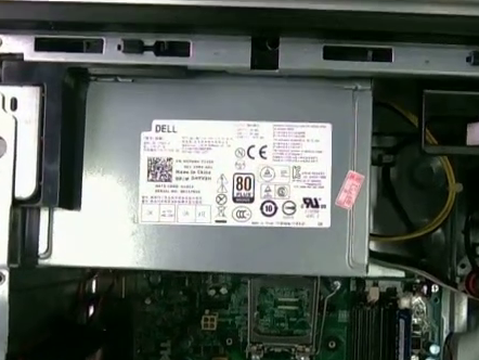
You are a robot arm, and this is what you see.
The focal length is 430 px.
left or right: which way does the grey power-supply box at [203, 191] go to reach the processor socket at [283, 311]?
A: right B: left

A

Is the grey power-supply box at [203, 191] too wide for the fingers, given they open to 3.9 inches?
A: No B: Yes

A

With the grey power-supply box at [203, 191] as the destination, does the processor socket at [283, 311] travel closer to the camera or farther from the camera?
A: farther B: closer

B

